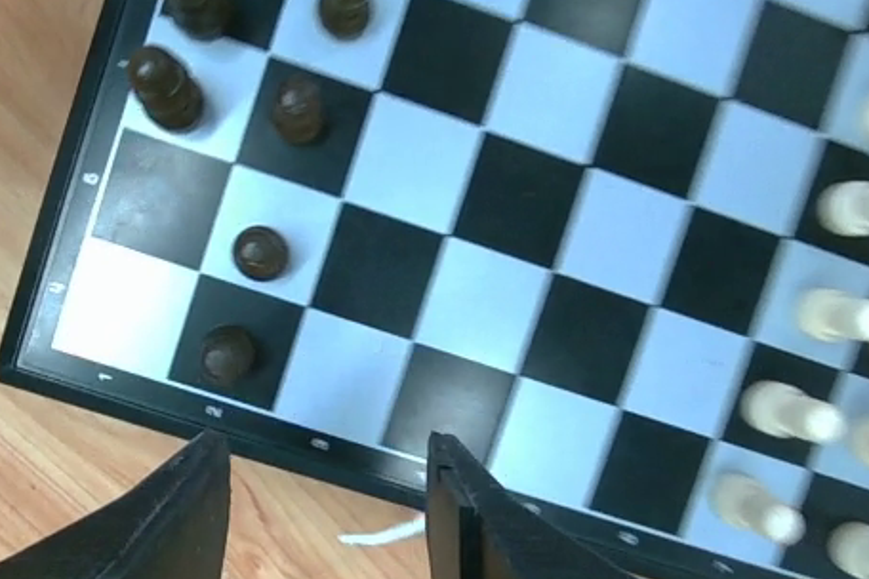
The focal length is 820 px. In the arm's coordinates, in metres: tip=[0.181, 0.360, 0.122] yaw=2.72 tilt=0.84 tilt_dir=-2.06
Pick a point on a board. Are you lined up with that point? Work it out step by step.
Board: pixel (618, 61)
Going straight down, the gripper lands at: (319, 407)
Error right in the image ≈ 0.084 m
Error up in the image ≈ 0.098 m
Image right, in the arm's axes = (cos(yaw), sin(yaw)) = (cos(2.72), sin(2.72)) = (-0.912, 0.409)
Image up, in the arm's axes = (-sin(yaw), cos(yaw)) = (-0.409, -0.912)
Move = error right × image right + error up × image up = 0.084 × (-0.912, 0.409) + 0.098 × (-0.409, -0.912) = (-0.117, -0.055) m
Target = tip + move = (0.181, 0.360) + (-0.117, -0.055) = (0.064, 0.305) m
Distance to move = √((-0.117)² + (-0.055)²) = 0.129 m
Lined up (within 0.02 m)? 0.129 ≥ 0.02, so no
